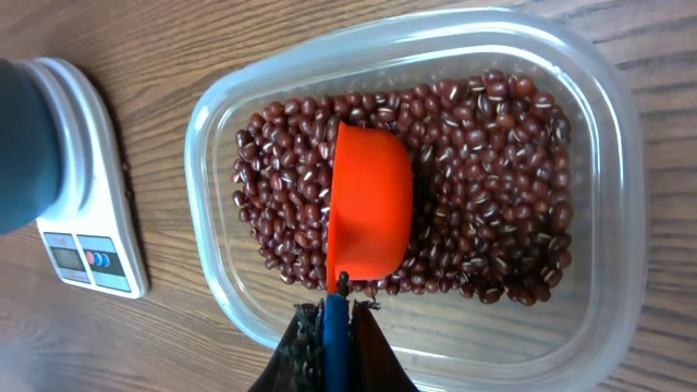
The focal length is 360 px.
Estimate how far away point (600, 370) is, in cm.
15.4
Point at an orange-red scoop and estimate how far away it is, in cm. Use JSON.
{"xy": [374, 179], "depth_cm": 12.1}
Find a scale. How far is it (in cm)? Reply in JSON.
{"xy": [85, 224], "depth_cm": 32.2}
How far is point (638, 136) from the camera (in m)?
0.13
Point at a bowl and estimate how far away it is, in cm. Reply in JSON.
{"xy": [471, 346], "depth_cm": 18.2}
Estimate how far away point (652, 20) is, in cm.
12.7
